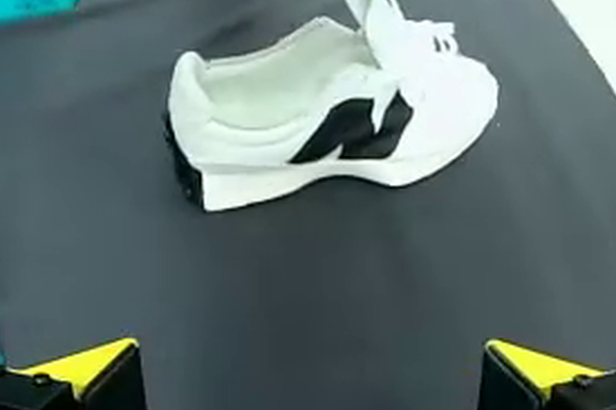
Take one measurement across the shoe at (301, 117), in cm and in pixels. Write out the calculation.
Actual size ≈ 25.1 cm
Endpoints: (182, 183), (452, 35)
Apparent size = sqrt((452 - 182)^2 + (183 - 35)^2) = 308 px
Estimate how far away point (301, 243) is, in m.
0.358
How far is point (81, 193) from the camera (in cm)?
36.3
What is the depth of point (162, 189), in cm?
37.3
